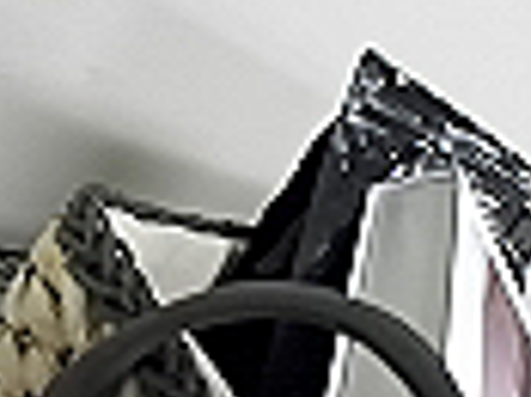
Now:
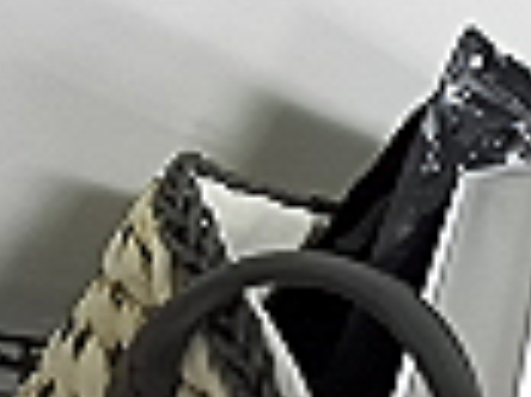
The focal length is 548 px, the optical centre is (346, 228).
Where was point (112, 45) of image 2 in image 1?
[23, 8]
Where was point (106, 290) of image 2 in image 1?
moved
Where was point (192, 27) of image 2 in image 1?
out of view
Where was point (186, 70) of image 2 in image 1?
[84, 31]
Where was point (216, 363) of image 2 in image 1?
moved
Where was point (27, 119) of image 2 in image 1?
out of view
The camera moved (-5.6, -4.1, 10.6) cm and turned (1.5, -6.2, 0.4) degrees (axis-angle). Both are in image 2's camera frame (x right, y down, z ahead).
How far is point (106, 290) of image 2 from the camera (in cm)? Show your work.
Same point in image 1: it moved, so can't triangulate
Depth ≈ 19.1 cm
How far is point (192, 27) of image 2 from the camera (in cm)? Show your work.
Same point in image 1: out of view, so can't triangulate
Depth ≈ 29.1 cm
